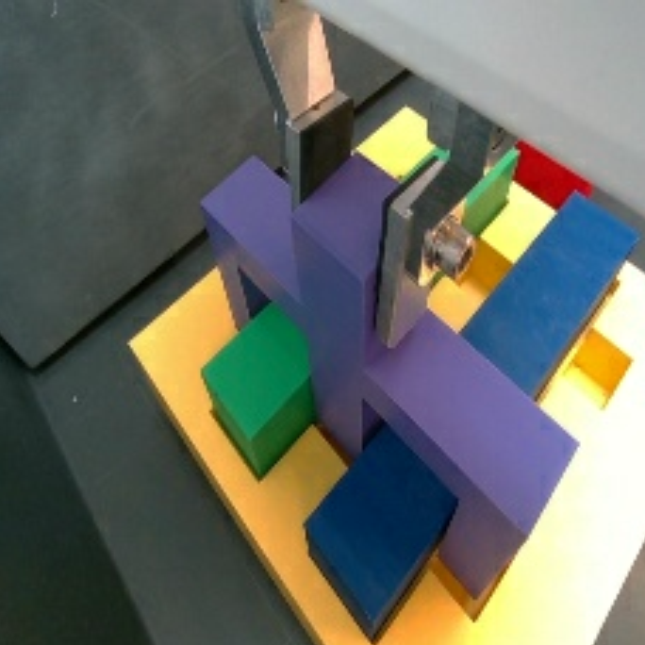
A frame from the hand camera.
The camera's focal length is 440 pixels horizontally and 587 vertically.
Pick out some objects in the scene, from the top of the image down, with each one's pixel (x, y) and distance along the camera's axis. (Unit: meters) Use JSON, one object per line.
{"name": "yellow board", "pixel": [400, 145], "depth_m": 0.303}
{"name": "red block", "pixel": [538, 171], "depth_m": 0.346}
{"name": "green block", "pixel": [487, 196], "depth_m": 0.251}
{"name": "yellow board", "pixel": [504, 241], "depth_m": 0.261}
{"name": "blue block", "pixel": [541, 306], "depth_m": 0.205}
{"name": "green block", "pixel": [258, 386], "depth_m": 0.193}
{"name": "blue block", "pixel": [372, 536], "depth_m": 0.160}

